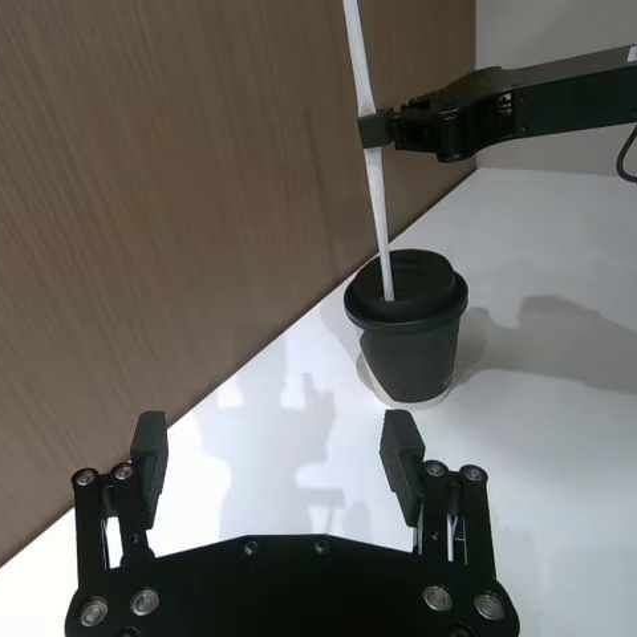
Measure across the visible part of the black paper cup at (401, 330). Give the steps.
Physical size ≈ 7.8 cm
Opposite edges: (362, 345), (466, 307)
Size in pixels = sqrt((466 - 362)^2 + (345 - 307)^2) = 111 px
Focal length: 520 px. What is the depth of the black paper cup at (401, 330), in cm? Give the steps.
Depth = focal length * physical size / size in pixels = 520 * 7.8 / 111 = 36.5 cm
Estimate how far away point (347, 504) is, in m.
0.36
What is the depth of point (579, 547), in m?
0.30
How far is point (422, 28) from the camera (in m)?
0.59
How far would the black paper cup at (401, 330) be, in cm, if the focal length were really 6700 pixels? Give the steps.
Depth = focal length * physical size / size in pixels = 6700 * 7.8 / 111 = 470.8 cm
